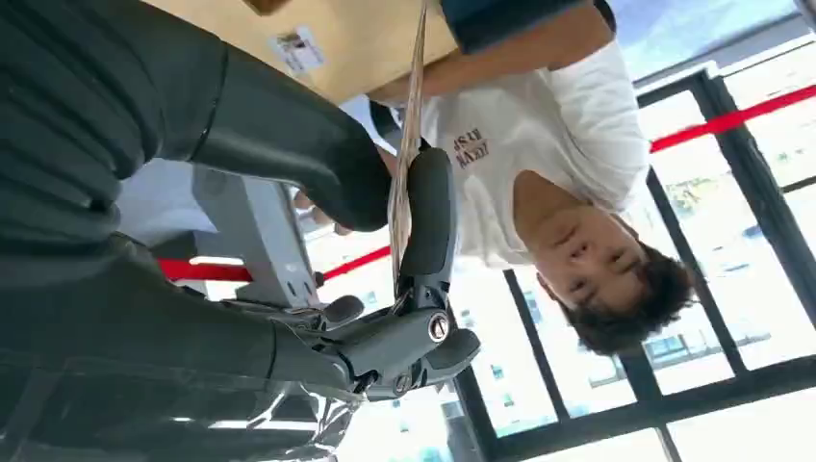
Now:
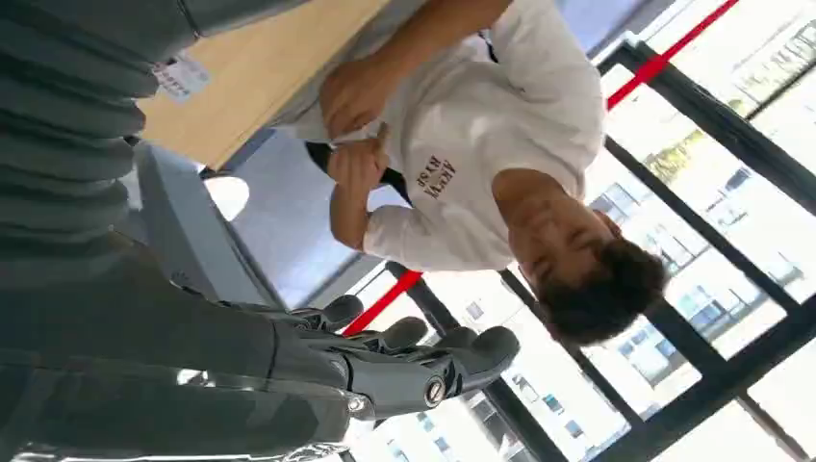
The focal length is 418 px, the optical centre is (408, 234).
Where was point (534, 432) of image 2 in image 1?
[473, 397]
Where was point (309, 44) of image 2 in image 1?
[413, 52]
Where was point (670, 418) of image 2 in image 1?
[593, 423]
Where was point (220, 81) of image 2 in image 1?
[330, 64]
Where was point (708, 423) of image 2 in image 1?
[623, 438]
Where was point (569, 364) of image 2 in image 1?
[526, 348]
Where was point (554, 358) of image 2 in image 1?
[515, 339]
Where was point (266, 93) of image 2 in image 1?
[361, 79]
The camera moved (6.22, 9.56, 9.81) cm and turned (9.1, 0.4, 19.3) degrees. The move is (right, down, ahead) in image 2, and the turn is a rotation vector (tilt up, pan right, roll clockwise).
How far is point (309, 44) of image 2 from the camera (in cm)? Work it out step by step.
In image 1: (413, 52)
Lens distortion: small
Without the rotation = (413, 52) rotated by (-9.1, -0.4, -19.3) degrees = (363, 134)
Parallax in y = 134 - 44 = 90 px
Pixels from centre = 134 - 234 = -100 px
Depth = (focal length * move down - pixels from centre * move ahead) / parallax = (418 * 9.56 - (-100) * 9.81) / 90 = (3996.08 - (-981)) / 90 = 4977.08 / 90 = 55.3 cm
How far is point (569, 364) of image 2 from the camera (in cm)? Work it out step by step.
In image 1: (526, 348)
Lens distortion: small
Without the rotation = (526, 348) rotated by (-9.1, -0.4, -19.3) degrees = (573, 373)
Parallax in y = 373 - 364 = 9 px, too small to triangulate
Depth ~ 290.7 cm
